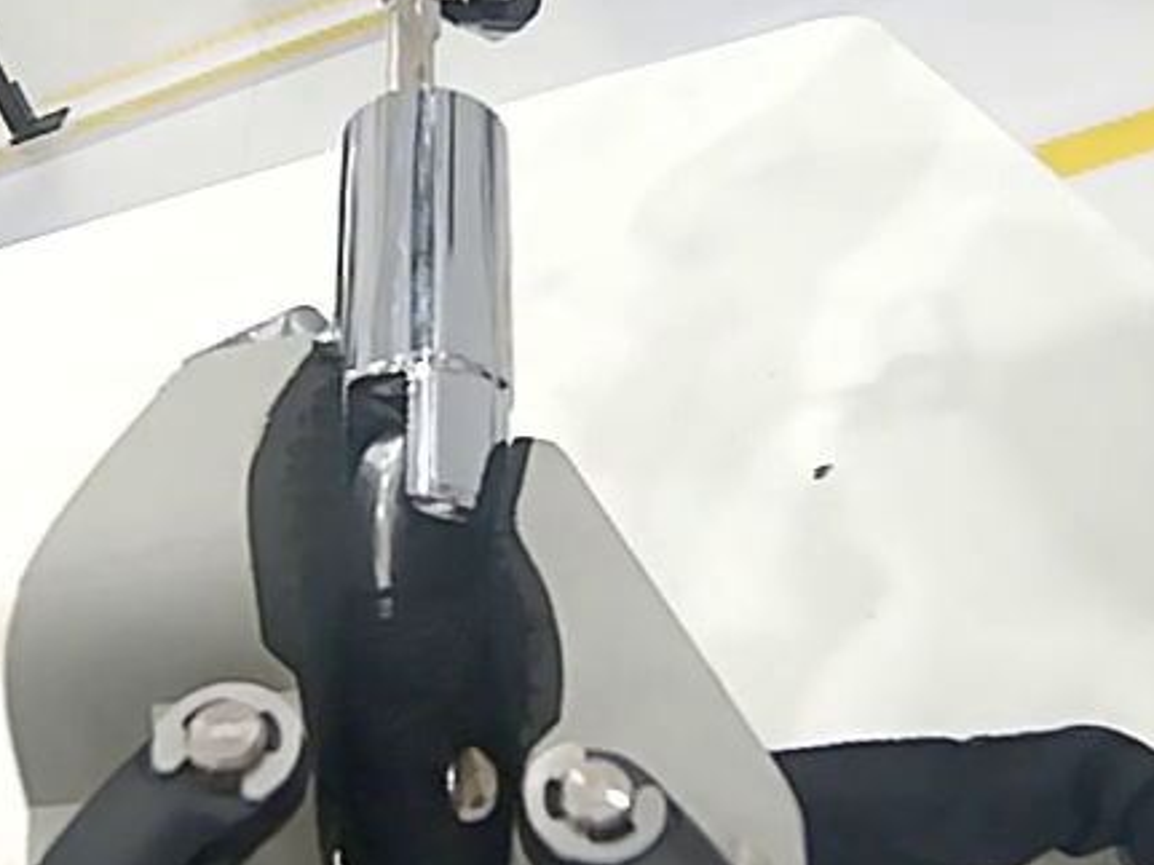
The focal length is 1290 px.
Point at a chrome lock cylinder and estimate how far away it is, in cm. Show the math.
Position in the image: (421, 223)
Opposite edges: (338, 298), (510, 298)
Size in the image = 510 - 338 = 172 px
True size ≈ 1.7 cm
Depth = focal length × true size / size in the image = 1290 × 1.7 / 172 = 12.8 cm
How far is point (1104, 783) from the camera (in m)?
0.246
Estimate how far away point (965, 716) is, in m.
0.291
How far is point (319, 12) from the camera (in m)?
3.104
